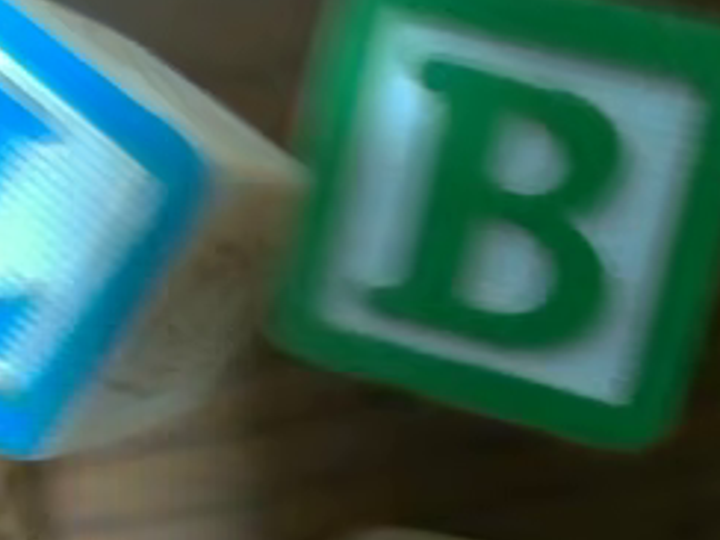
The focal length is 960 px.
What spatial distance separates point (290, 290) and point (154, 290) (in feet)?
0.040

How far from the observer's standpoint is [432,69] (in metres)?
0.070

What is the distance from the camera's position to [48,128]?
0.255 ft

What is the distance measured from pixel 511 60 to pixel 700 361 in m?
0.042

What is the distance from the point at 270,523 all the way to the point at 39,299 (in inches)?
1.59

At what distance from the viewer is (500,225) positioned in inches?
2.69

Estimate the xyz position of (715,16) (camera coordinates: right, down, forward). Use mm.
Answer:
(35, -25, 93)

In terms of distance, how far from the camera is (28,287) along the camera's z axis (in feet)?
0.256

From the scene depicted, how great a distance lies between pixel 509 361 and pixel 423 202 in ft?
0.043

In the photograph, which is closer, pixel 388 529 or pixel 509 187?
pixel 509 187

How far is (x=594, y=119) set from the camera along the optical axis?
67 millimetres

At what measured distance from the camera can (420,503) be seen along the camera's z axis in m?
0.101

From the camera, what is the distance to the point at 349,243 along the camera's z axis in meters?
0.071

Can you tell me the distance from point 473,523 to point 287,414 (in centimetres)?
2.3

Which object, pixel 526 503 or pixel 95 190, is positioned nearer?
pixel 95 190

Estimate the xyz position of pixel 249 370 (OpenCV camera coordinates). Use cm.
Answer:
(-1.2, 1.1, 10.6)

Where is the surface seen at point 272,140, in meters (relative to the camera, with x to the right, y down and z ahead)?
(-0.009, -0.014, 0.105)

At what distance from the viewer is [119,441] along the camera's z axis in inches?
4.32

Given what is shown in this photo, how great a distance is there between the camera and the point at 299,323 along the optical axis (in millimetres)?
72

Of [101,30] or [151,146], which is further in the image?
[101,30]
